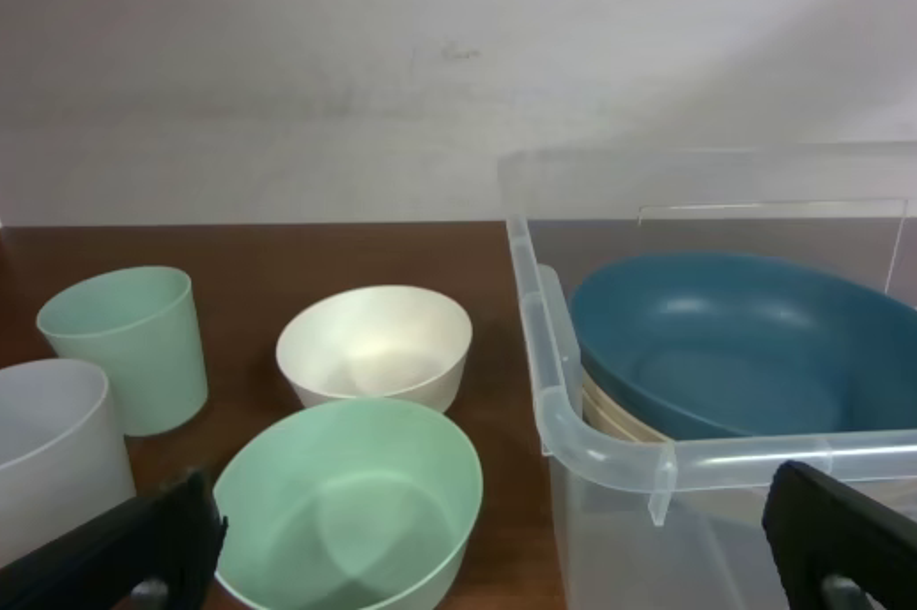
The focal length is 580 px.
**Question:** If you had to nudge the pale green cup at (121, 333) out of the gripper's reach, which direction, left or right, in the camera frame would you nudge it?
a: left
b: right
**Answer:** a

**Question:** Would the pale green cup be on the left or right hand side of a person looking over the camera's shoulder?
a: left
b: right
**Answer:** a

